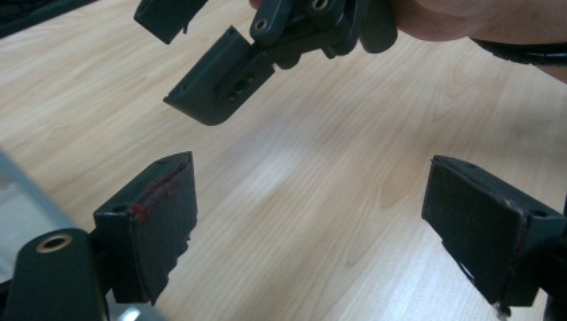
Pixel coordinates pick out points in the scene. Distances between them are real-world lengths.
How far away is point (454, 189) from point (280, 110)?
0.232 metres

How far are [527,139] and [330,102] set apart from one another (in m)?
0.202

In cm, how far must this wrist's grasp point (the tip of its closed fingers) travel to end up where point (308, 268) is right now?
12.0

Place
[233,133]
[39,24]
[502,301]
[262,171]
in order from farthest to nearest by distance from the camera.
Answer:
[39,24]
[233,133]
[262,171]
[502,301]

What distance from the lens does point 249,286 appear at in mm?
201

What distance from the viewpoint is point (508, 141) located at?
0.954 feet

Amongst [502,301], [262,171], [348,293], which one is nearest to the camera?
[502,301]

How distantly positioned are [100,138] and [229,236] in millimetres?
160

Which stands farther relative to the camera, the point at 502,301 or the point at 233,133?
the point at 233,133

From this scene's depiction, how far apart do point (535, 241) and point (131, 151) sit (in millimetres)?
279

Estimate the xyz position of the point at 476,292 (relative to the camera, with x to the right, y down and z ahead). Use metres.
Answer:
(0.138, 0.094, 0.206)

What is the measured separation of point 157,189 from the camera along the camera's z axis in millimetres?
75

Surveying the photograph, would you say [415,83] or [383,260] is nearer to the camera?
[383,260]

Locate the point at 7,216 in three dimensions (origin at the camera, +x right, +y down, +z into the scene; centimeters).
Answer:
(-21.1, 4.2, 22.0)

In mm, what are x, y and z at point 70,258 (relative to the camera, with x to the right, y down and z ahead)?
(-42, 19, 56)

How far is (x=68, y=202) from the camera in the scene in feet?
0.759

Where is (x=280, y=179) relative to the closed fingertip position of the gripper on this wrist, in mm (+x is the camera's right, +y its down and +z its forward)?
(-13, 9, 140)

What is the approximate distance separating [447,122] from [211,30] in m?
0.309

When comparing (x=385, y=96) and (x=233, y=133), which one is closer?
(x=233, y=133)

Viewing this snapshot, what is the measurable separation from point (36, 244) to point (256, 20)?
0.091 meters

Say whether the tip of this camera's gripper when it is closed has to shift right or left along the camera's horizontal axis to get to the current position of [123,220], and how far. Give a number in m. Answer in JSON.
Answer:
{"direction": "left", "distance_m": 0.044}

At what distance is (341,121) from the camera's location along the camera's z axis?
0.298 metres

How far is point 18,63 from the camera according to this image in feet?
1.078

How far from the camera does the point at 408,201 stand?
24.7 centimetres

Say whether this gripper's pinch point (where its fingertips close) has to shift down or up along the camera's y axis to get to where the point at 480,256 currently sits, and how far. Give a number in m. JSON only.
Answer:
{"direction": "down", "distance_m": 0.017}

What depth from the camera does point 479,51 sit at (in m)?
0.379

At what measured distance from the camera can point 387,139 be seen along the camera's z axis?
11.23 inches
